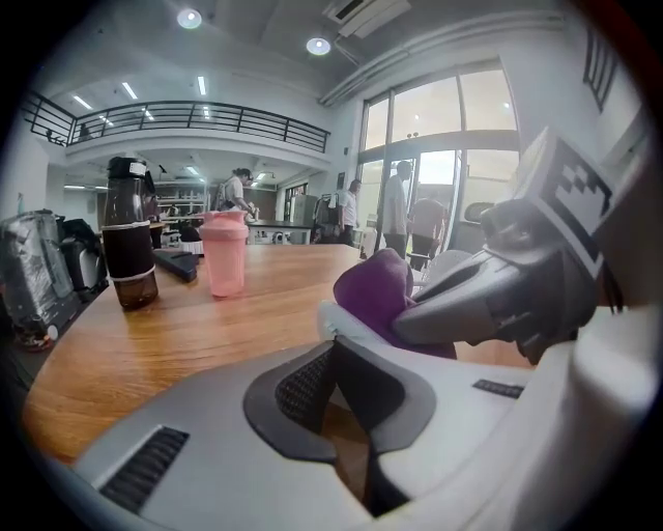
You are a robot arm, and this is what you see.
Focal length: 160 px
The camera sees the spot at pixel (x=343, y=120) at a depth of 3.5 m.
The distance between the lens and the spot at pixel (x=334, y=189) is 4.1 m.
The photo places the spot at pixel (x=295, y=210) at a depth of 4.9 m.
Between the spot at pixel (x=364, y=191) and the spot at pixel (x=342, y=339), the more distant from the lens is the spot at pixel (x=364, y=191).
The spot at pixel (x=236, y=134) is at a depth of 2.6 m.
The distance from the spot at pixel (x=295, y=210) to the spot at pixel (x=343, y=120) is 3.0 m.
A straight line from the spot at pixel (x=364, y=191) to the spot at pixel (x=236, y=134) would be 3.4 m long.
